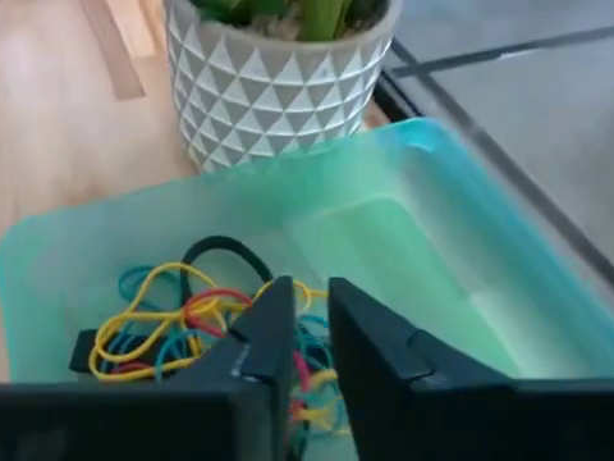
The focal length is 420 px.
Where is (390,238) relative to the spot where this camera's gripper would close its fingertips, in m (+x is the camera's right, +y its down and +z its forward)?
(0.054, -0.012, 0.185)

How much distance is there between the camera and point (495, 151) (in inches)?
66.68

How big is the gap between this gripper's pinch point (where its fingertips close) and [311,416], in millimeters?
109

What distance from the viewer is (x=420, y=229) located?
303 millimetres

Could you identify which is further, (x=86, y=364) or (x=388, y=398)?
(x=86, y=364)

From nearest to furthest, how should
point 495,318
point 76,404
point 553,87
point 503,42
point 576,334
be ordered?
point 76,404 < point 576,334 < point 495,318 < point 553,87 < point 503,42

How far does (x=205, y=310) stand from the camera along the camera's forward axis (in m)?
0.212

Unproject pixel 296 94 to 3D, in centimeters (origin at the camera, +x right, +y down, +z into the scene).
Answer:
(-0.6, -6.8, 20.9)

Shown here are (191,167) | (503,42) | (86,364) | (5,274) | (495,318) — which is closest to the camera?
(5,274)

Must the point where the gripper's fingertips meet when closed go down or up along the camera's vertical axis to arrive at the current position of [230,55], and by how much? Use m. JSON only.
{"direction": "up", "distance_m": 0.100}

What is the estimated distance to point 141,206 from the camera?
20.7 centimetres

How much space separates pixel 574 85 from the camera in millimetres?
2051

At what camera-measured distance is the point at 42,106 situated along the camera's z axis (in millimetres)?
306

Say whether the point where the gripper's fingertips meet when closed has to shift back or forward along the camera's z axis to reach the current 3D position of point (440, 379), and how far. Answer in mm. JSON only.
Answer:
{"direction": "back", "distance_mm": 51}

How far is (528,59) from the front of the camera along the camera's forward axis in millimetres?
2119

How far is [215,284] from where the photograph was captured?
25.0 cm

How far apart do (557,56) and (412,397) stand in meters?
2.615

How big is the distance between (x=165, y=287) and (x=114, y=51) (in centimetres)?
23.8

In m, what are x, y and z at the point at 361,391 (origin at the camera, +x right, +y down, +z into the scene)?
(0.010, 0.031, 0.080)

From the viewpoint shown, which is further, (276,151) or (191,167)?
(191,167)

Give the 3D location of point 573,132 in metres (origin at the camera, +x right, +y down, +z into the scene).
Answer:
(1.139, -0.420, 1.845)

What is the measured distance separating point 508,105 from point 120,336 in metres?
2.035

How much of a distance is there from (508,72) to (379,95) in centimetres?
200.2

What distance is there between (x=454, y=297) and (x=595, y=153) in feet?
6.240

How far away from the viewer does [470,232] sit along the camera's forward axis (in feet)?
0.934

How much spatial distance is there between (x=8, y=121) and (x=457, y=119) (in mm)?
1744

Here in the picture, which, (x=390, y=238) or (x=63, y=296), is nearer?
(x=63, y=296)
